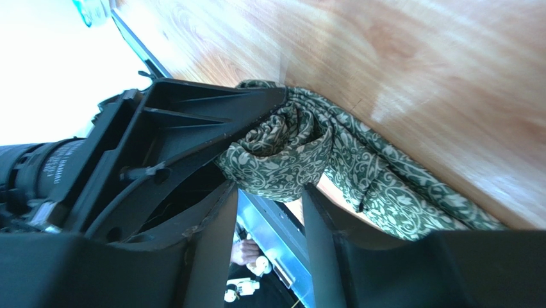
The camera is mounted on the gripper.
Looking at pixel 371,194 and pixel 202,222, what sits nearer the lens is pixel 202,222.
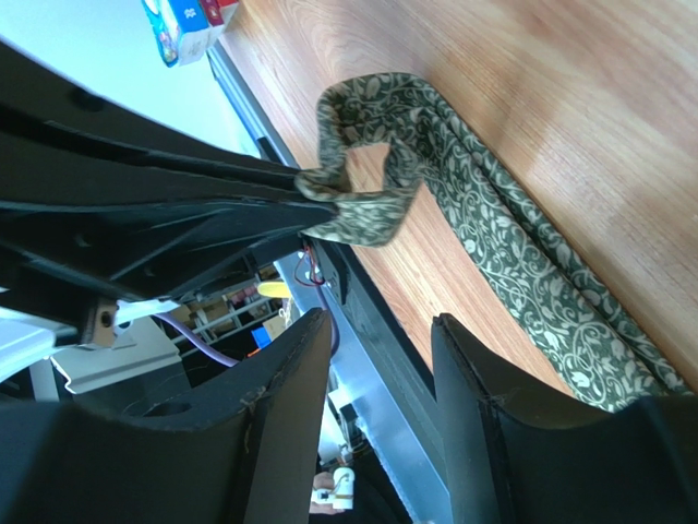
Looking at pixel 147,280 and pixel 19,139, what sits nearer the lens is pixel 19,139.
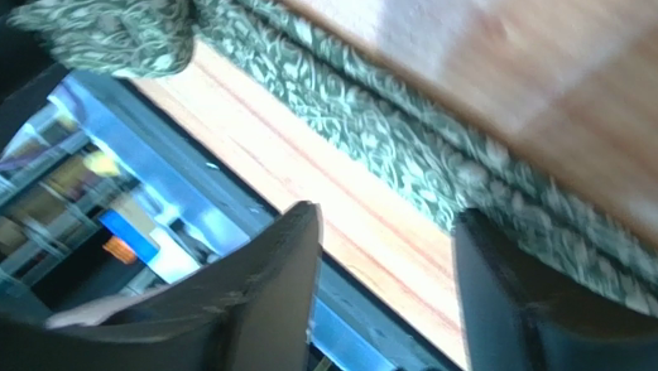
Looking at pixel 423,254 and pixel 413,303, what sits nearer the lens is pixel 423,254.
